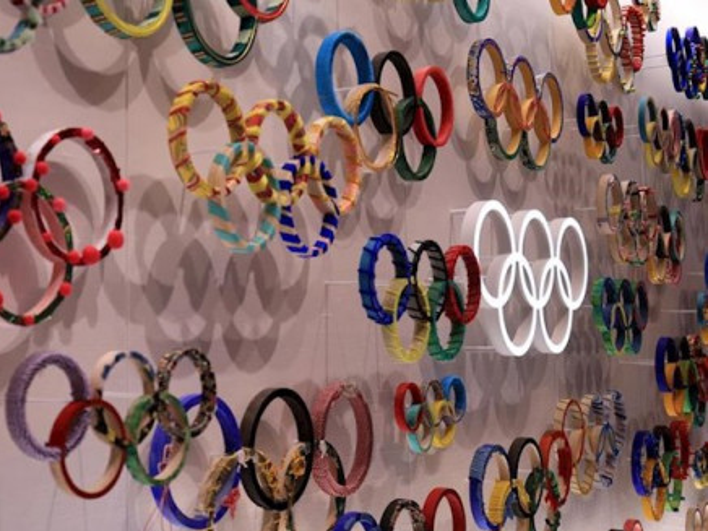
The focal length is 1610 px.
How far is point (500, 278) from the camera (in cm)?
320.3
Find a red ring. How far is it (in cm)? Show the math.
Pixel: (444, 101)
Opposite edges: (432, 65), (436, 146)
Apparent size = sqrt((436 - 432)^2 + (146 - 65)^2) = 81 px
True size: about 15.4 cm
Distance = focal length * true size / apparent size = 1610 * 15.4 / 81 = 306.1 cm
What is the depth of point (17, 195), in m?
2.15
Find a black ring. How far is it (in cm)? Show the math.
Pixel: (252, 437)
Opposite edges: (270, 510), (280, 388)
Apparent size = sqrt((280 - 270)^2 + (510 - 388)^2) = 122 px
True size: about 19.3 cm
Distance = focal length * true size / apparent size = 1610 * 19.3 / 122 = 254.7 cm
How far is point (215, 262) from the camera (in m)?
2.57
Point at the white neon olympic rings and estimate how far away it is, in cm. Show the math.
Pixel: (528, 276)
Opposite edges: (500, 203), (544, 351)
Apparent size = sqrt((544 - 500)^2 + (351 - 203)^2) = 154 px
True size: about 32.0 cm
Distance = focal length * true size / apparent size = 1610 * 32.0 / 154 = 334.5 cm
